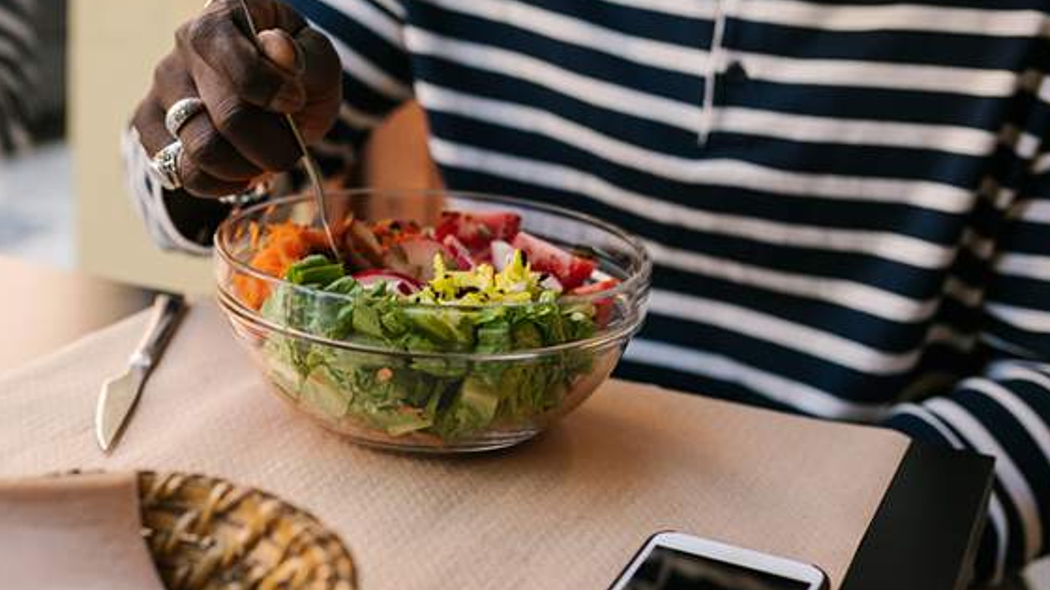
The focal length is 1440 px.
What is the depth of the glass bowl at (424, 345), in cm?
87.7
